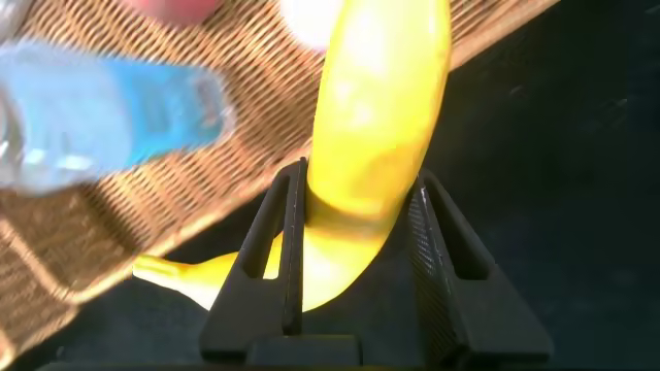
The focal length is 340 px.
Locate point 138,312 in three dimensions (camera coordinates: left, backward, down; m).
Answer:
(0.197, -0.345, 0.129)

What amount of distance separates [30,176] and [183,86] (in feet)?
0.29

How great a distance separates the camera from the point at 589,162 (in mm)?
210

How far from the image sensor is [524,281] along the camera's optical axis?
0.782ft

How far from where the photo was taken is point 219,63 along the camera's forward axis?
9.74 inches

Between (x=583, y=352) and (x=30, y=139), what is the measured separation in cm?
35.0

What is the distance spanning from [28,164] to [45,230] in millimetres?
176

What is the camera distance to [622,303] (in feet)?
0.74

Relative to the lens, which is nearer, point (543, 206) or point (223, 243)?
point (543, 206)

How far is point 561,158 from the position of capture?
0.702ft

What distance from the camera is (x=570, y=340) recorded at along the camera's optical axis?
24.1cm

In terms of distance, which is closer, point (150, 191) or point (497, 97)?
point (497, 97)

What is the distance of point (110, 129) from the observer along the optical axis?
14.8 centimetres

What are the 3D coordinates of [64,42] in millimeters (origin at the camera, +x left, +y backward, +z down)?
(216, -271, -120)

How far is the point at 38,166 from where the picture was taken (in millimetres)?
138

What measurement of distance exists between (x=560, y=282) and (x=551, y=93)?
130 millimetres

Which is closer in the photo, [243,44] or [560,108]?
[560,108]

